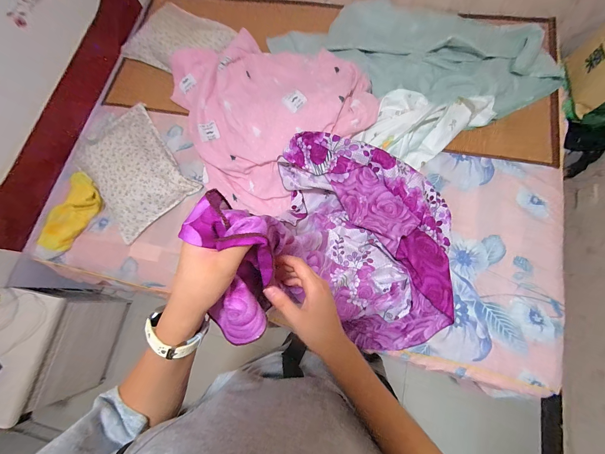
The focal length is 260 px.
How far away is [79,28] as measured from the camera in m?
1.005

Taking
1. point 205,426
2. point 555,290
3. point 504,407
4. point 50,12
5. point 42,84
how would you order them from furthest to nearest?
point 504,407 → point 42,84 → point 50,12 → point 555,290 → point 205,426

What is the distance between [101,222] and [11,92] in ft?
1.703

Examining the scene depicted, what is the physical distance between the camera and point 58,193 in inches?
42.64

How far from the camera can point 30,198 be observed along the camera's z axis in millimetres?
1067

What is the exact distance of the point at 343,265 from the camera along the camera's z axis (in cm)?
76.1

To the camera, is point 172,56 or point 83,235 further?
point 172,56

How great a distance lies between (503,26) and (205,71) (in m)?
1.250

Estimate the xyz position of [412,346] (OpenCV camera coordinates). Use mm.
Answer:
(359, 388, 843)

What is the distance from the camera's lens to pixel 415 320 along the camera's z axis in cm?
79.0

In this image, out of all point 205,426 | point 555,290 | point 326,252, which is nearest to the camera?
point 205,426

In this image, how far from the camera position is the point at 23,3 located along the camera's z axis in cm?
85.2

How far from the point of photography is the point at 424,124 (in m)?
0.971

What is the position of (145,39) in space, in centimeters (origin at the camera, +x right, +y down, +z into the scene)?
(-67.8, -81.1, 112.1)

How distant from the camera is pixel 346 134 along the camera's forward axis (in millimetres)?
931

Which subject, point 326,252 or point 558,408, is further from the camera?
point 558,408

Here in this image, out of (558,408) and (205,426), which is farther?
(558,408)

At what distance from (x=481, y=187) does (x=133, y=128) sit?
139.4 cm

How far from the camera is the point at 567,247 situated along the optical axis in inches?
45.94

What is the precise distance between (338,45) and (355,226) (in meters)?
0.883

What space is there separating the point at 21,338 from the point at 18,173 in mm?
613

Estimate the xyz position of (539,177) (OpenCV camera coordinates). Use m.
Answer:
(0.857, -0.178, 0.936)

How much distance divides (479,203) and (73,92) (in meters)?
1.626
